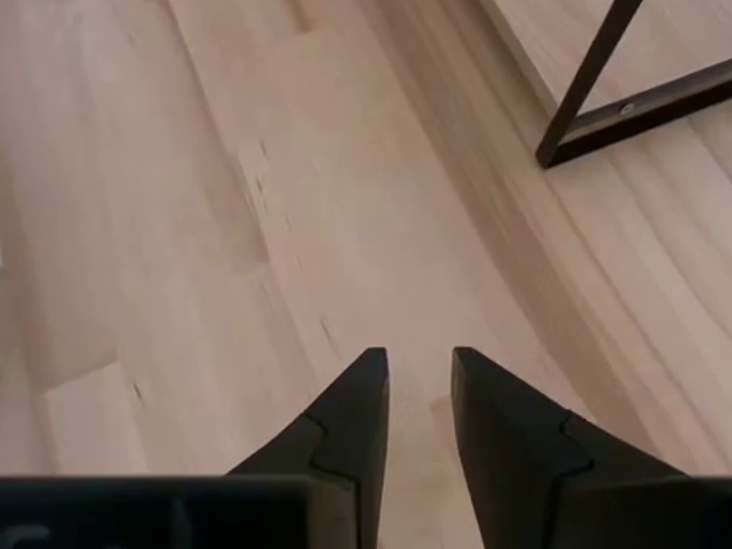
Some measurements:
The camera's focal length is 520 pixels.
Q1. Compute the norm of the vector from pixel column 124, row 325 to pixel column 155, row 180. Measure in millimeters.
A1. 87 mm

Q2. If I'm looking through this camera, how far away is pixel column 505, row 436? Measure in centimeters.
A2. 7.8 cm

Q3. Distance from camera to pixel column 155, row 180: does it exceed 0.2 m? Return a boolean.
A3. True

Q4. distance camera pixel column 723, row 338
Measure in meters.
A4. 0.260 m

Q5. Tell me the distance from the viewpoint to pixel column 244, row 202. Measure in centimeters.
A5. 29.7 cm

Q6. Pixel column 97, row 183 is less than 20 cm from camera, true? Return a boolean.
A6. False

